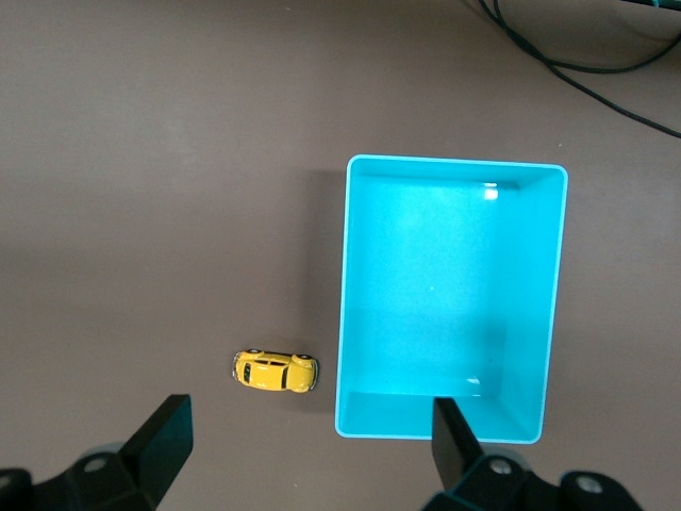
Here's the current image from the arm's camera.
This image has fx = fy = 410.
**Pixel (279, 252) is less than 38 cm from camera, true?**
no

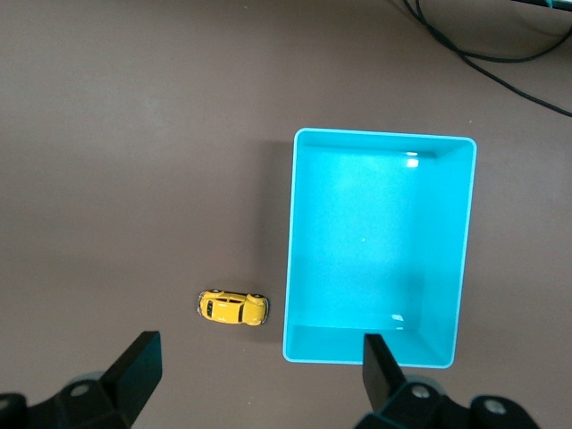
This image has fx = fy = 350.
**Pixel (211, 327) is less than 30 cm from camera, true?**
no

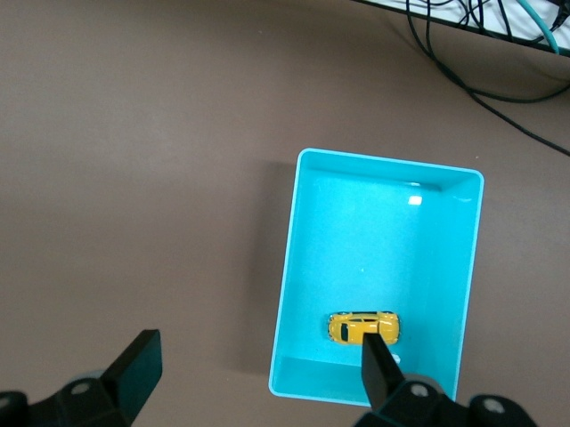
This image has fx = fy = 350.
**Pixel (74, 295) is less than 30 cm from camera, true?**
no

